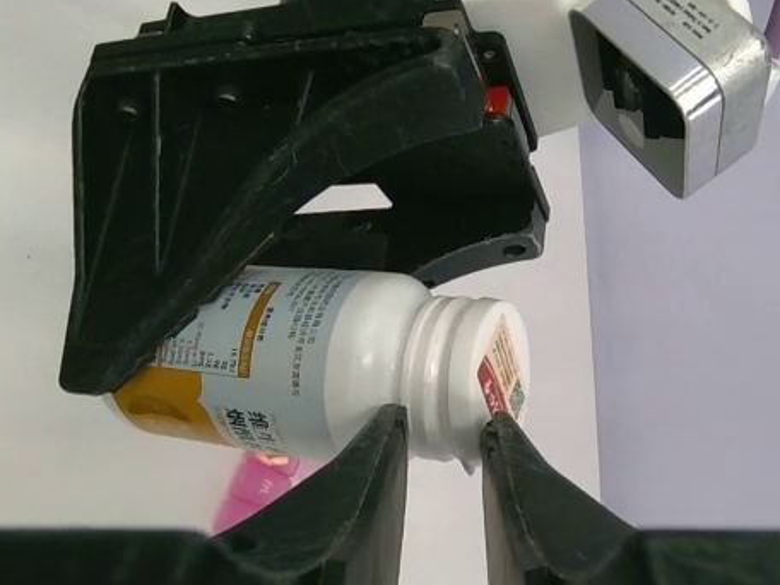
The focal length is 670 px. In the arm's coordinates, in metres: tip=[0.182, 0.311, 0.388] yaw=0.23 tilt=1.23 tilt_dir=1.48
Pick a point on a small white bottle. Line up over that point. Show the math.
Small white bottle: pixel (283, 365)
Where the gripper would land: (441, 420)
Offset right in the picture ≈ -0.028 m
Offset up in the picture ≈ 0.012 m
Picture right, in the arm's axes = (cos(yaw), sin(yaw)) = (cos(0.23), sin(0.23)) = (0.974, 0.228)
Picture up, in the arm's axes = (-sin(yaw), cos(yaw)) = (-0.228, 0.974)
Move = offset right · picture right + offset up · picture up = -0.028 · (0.974, 0.228) + 0.012 · (-0.228, 0.974) = (-0.030, 0.005) m
New position = tip + move = (0.182, 0.311) + (-0.030, 0.005) = (0.152, 0.316) m
Distance to move = √((-0.030)² + 0.005²) = 0.030 m
Lined up before the move (within 0.02 m)? 0.030 ≥ 0.02, so no
